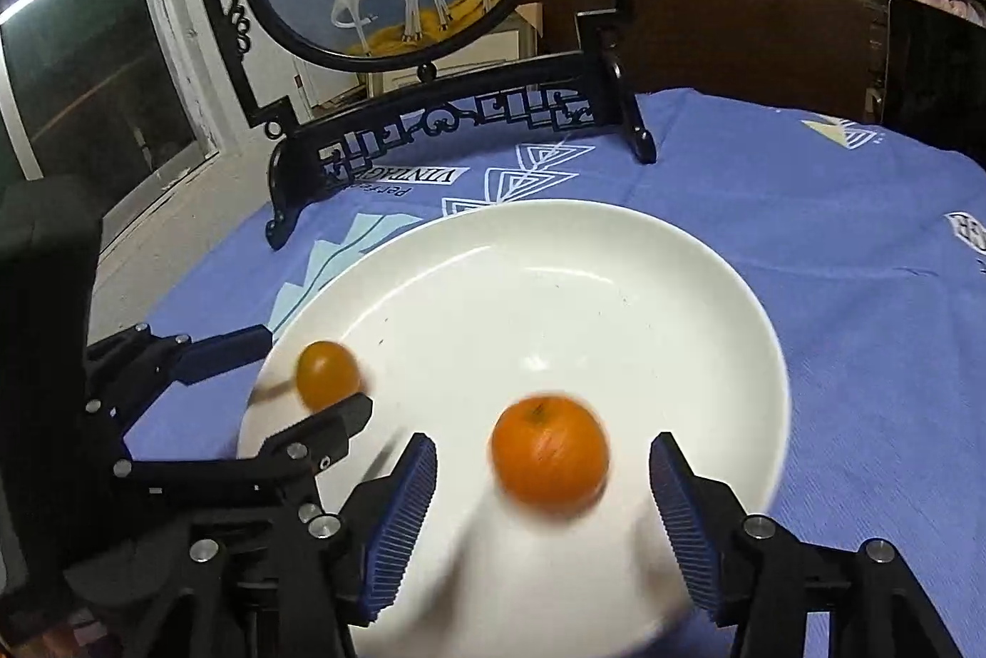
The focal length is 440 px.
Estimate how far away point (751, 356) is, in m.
0.170
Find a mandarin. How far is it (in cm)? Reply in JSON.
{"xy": [547, 444], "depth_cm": 14.3}
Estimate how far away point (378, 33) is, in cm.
31.8
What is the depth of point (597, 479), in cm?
14.5
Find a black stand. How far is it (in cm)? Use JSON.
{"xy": [560, 90], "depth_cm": 38.4}
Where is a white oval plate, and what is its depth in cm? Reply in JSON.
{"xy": [484, 309], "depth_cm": 24.6}
